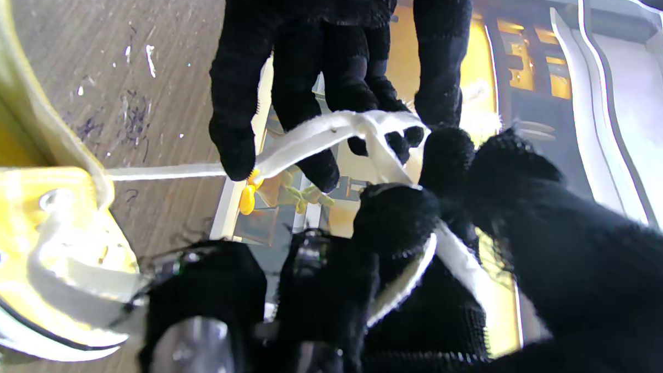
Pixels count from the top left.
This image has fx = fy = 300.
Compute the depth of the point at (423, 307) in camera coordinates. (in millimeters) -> It's roughly 84 millimeters from the lens.
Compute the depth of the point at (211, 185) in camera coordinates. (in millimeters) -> It's roughly 501 millimeters from the lens.
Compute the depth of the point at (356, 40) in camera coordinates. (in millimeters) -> It's roughly 157 millimeters from the lens.
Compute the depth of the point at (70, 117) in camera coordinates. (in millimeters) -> It's roughly 204 millimeters from the lens.
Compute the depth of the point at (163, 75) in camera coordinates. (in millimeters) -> It's roughly 320 millimeters from the lens.
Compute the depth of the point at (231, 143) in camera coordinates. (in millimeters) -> It's roughly 141 millimeters from the lens.
